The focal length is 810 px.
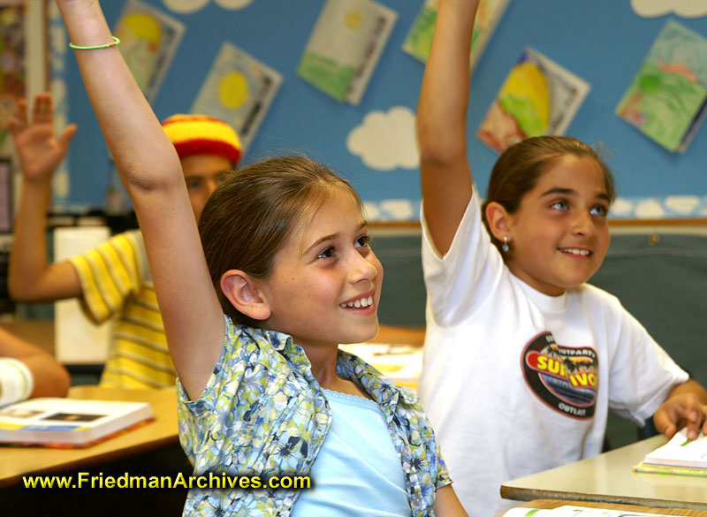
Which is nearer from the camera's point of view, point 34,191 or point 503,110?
point 34,191

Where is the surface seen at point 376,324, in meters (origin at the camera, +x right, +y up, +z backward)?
(0.03, -0.08, -1.00)

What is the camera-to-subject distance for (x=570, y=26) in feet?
8.70

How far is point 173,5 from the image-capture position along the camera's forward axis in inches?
131

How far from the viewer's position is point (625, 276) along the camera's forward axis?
8.38ft

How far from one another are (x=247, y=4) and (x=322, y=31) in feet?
1.17

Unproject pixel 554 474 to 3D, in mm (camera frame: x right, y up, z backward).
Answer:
(271, -290, -1085)

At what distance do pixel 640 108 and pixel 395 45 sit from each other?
0.90 m

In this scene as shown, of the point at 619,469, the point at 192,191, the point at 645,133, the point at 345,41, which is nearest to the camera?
the point at 619,469

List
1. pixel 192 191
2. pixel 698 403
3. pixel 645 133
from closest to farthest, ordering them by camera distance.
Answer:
pixel 698 403 < pixel 192 191 < pixel 645 133

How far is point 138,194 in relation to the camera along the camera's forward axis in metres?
0.84

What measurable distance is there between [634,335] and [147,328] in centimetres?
137

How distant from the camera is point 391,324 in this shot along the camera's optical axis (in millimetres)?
2869

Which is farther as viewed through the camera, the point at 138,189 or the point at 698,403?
the point at 698,403

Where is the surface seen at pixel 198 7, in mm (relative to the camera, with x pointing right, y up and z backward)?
(-632, 1022, -3283)

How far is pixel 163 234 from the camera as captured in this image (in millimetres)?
845

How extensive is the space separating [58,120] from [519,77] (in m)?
2.01

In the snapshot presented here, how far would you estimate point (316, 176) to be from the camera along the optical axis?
1.05m

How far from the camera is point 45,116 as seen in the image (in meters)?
2.20

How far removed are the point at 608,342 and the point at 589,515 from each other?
76 cm

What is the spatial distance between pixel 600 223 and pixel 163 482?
0.91m

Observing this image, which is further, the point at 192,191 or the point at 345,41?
the point at 345,41

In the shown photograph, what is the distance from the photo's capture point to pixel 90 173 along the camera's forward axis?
348cm
